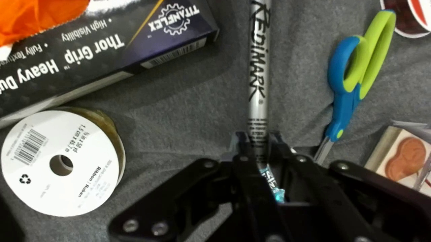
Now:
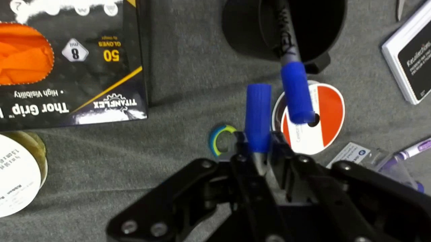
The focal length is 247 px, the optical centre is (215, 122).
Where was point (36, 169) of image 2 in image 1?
[110, 145]
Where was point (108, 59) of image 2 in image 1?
out of view
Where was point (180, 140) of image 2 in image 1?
hidden
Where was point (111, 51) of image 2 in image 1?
out of view
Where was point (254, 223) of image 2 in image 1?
on the gripper
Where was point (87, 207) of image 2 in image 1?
hidden
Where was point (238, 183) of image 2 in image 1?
on the gripper
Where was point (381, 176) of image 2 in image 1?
on the gripper
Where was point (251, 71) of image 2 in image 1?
out of view
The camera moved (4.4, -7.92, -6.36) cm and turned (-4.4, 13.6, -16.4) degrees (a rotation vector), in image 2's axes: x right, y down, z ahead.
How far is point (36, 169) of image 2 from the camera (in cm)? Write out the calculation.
Match in image 1: (110, 145)
Lens distortion: small
With the camera's turn undone = (110, 145) rotated by (4.4, -13.6, 16.4) degrees = (32, 84)
Parallax in y = 84 − 169 = -85 px
Pixels from centre = 84 − 122 = -38 px
Depth = (focal length × move down − pixels from centre × move ahead) / parallax = (247 × (-7.92) − (-38) × (-6.36)) / (-85) = (-1956.24 − 241.68) / (-85) = -2197.92 / (-85) = 25.9 cm
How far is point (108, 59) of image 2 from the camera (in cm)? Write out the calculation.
Match in image 1: out of view, so can't triangulate
Depth ≈ 20.9 cm
